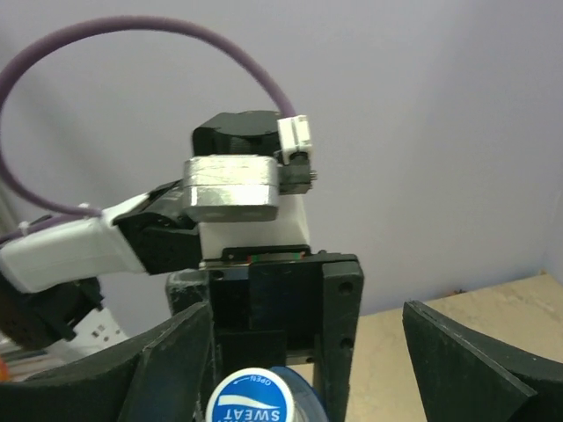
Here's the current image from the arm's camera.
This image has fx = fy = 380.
In this image, point x=403, y=276 is behind point x=186, y=128 by roughly 183 millimetres.
Looking through the camera, point x=44, y=263 is about 398 millimetres away.
Seen from the camera, point x=452, y=160 lies at a depth of 716 millimetres.
Ranking point x=143, y=405 and point x=510, y=200 by depth, the farther comes out as point x=510, y=200.
